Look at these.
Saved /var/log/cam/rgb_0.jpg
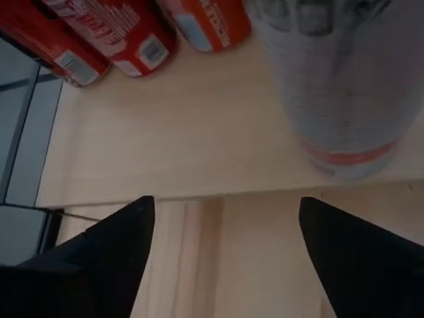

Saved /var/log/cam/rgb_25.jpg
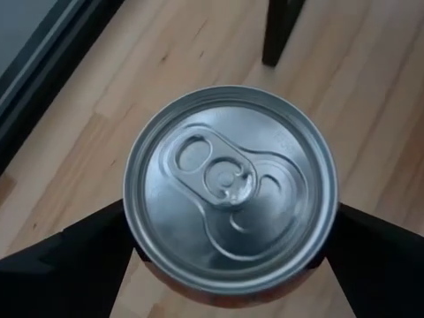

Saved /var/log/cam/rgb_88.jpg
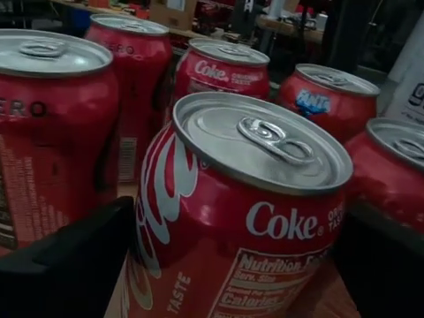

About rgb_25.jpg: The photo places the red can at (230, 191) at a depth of 3.1 inches.
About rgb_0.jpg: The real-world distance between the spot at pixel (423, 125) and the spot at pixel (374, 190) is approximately 5.5 inches.
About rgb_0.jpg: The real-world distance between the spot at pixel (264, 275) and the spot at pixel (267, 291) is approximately 0.7 inches.
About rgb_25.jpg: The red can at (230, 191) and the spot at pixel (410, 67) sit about 7.6 inches from each other.
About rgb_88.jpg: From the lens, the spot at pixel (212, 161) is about 2.8 inches away.
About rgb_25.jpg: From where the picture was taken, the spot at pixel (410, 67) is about 7.9 inches away.
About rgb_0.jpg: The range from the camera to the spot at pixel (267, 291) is 11.7 inches.
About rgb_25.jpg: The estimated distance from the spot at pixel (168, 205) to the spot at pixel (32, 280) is 1.5 inches.
